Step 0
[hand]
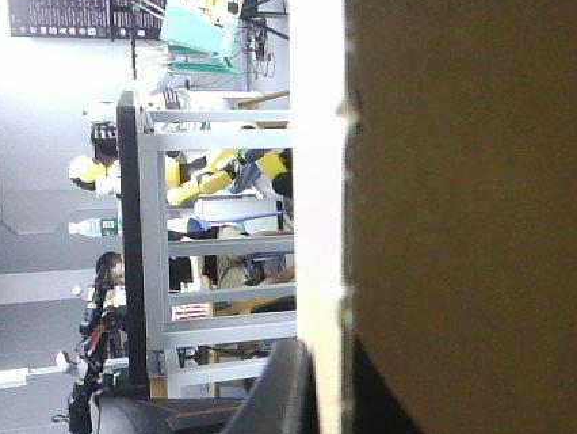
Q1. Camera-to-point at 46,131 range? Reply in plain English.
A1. Along the camera's viewing axis, the point at 46,131 is 4.85 meters out.

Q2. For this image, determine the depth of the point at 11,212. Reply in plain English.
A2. Relative to the camera, the point at 11,212 sits at a depth of 4.94 meters.

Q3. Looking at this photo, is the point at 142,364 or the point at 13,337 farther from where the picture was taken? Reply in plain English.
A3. As for the point at 142,364 and the point at 13,337, the farther away is the point at 13,337.

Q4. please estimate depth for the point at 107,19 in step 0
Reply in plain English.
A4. The z-distance from the camera to the point at 107,19 in step 0 is 4.73 meters.

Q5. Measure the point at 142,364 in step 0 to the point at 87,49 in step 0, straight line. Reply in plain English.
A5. The 3D distance between the point at 142,364 in step 0 and the point at 87,49 in step 0 comes to 3.58 meters.

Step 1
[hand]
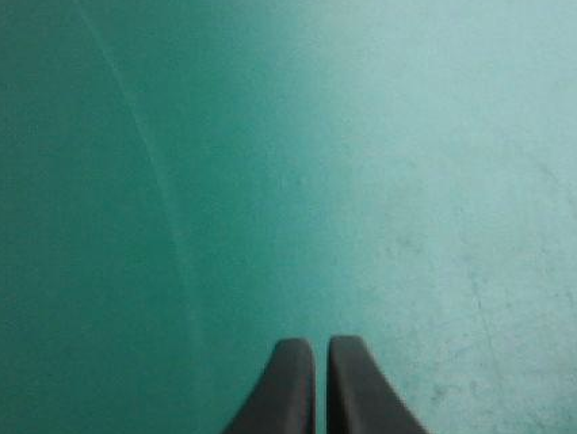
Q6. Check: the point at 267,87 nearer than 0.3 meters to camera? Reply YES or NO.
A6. NO.

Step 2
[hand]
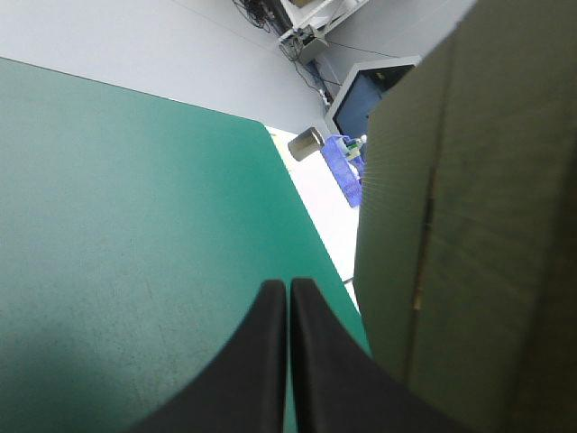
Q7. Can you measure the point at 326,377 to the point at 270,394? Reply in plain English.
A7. The point at 326,377 and the point at 270,394 are 0.01 meters apart.

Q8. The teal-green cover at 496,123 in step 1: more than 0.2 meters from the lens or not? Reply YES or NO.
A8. YES.

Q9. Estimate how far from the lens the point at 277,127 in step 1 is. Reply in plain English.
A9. Judging by eye, the point at 277,127 in step 1 is 0.41 meters from the camera.

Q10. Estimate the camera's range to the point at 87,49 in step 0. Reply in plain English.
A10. The point at 87,49 in step 0 has a depth from the camera of 4.78 meters.

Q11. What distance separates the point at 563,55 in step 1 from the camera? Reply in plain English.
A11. The point at 563,55 in step 1 appears at a camera distance of 0.40 meters.

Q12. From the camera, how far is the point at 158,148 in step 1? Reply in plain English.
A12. The photo places the point at 158,148 in step 1 at a depth of 0.41 meters.

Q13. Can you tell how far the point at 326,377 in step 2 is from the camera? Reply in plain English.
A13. Along the camera's viewing axis, the point at 326,377 in step 2 is 0.07 meters out.

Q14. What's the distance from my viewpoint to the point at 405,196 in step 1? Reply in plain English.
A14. Measured from the camera, the point at 405,196 in step 1 is 0.38 meters away.

